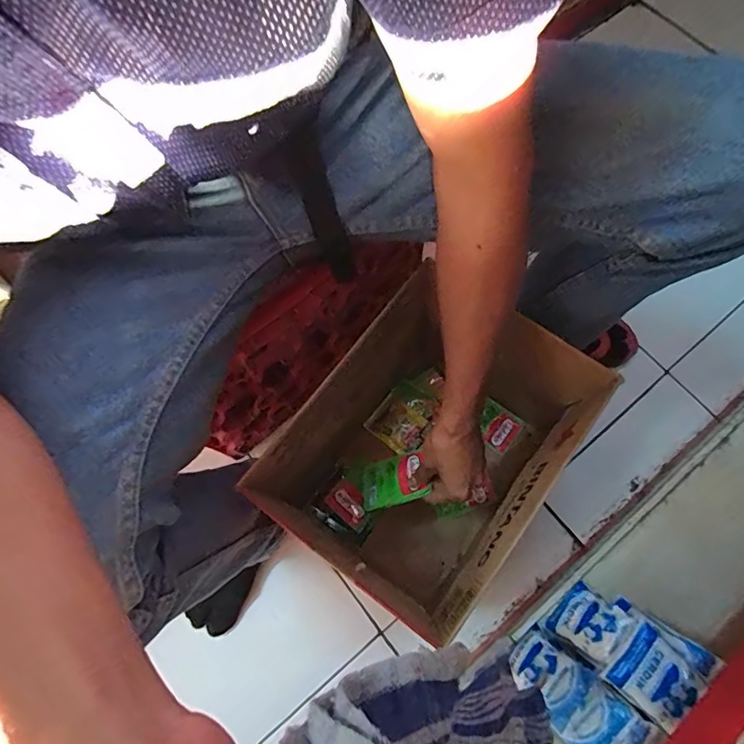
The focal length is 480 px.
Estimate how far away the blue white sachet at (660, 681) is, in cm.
52.1
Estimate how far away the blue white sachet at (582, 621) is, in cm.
59.0
